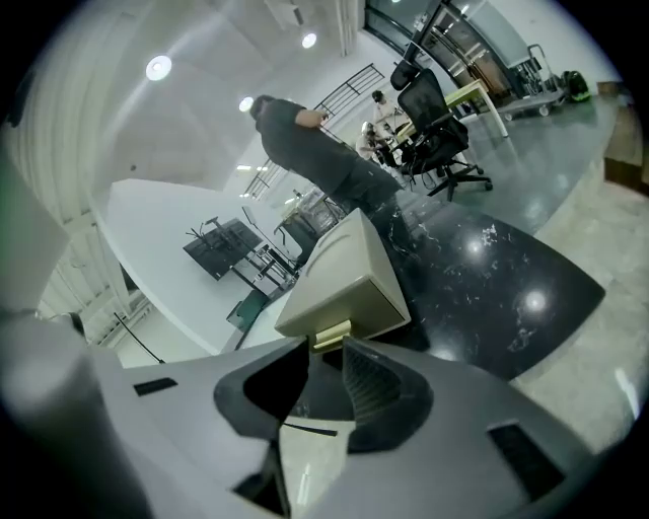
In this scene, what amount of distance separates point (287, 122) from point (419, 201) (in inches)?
31.38

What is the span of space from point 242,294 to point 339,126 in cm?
565.8

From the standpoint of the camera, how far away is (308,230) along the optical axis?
10.592ft

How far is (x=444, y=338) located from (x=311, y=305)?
10.7 cm

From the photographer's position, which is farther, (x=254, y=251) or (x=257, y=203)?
(x=257, y=203)

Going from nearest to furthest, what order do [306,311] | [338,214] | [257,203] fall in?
[306,311] → [338,214] → [257,203]

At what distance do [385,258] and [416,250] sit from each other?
0.048m

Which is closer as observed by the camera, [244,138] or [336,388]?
[336,388]

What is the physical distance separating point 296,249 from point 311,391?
325.2 cm

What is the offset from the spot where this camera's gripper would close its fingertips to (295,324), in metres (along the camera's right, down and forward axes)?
(-0.021, 0.008, 0.033)

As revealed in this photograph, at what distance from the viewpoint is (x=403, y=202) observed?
32.9 cm

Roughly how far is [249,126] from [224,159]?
1.554 meters

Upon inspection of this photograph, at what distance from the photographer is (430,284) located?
13.2 centimetres

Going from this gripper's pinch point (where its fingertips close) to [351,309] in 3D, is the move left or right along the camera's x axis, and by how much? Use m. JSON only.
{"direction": "right", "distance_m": 0.028}

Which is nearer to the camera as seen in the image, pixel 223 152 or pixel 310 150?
pixel 310 150

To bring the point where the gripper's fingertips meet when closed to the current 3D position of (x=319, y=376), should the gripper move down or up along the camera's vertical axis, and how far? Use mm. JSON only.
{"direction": "down", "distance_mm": 75}

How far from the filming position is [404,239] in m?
0.222

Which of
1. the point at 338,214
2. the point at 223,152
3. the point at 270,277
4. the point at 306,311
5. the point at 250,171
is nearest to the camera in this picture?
the point at 306,311

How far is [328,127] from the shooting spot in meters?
4.157

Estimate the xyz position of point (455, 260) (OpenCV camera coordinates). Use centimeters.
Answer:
(13.0, -0.2, 12.4)

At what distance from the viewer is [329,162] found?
74.0cm

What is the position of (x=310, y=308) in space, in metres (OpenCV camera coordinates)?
(-0.012, 0.040, 0.127)

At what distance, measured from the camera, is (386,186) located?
30.28 inches

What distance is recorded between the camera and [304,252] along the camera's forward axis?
3262mm

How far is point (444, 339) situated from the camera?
8.7cm

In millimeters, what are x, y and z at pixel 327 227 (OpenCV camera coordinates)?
(50, -673, 2965)

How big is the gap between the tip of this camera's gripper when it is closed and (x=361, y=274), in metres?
0.055
